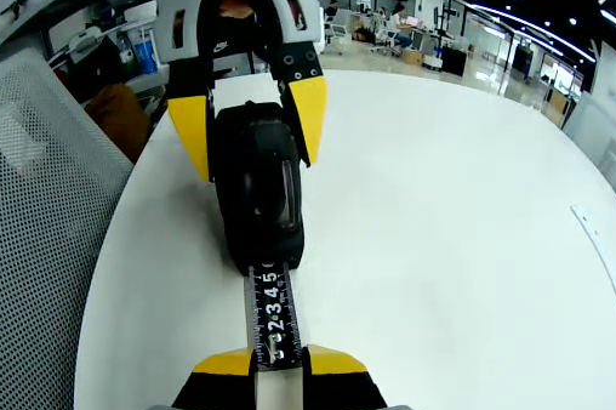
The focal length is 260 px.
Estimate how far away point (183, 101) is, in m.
0.12
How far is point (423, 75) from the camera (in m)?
2.96
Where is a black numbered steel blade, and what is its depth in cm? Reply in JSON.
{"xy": [275, 324], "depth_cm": 12.8}
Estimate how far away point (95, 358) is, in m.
0.12
